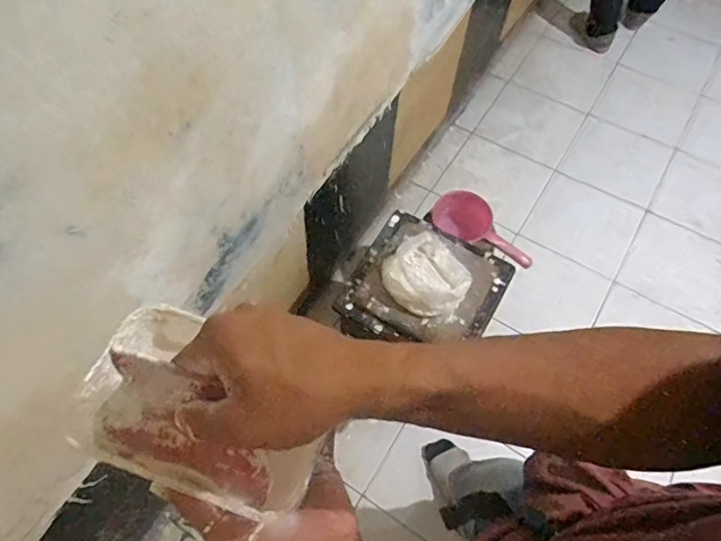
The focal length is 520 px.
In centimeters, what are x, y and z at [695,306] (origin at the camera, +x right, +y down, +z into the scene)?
(89.2, 9.7, 147.9)

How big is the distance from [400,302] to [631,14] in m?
1.759

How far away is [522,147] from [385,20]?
948mm

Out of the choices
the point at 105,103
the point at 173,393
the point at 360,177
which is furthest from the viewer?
the point at 360,177

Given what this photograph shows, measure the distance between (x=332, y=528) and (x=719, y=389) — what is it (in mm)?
251

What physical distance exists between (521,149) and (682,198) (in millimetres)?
483

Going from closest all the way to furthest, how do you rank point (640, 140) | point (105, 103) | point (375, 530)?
point (105, 103), point (375, 530), point (640, 140)

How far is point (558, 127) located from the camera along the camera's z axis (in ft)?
6.053

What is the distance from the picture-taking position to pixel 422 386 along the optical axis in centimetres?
27.8

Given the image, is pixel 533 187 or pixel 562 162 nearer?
pixel 533 187

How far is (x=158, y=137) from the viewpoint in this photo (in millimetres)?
579

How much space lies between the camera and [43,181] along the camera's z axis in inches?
18.39

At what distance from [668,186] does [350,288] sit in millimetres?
1125

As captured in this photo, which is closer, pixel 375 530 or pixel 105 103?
pixel 105 103

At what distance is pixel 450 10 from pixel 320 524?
1.174 m

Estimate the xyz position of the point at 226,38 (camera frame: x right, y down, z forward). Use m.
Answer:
(-0.153, -0.263, 0.585)

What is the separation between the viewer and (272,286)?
1.091 meters

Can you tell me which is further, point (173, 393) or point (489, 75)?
point (489, 75)

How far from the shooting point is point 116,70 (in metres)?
0.479

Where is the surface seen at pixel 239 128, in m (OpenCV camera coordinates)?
(-0.167, -0.195, 0.710)

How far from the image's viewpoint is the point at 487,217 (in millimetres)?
1248

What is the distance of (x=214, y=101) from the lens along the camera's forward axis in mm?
627

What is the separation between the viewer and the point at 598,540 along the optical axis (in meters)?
0.376
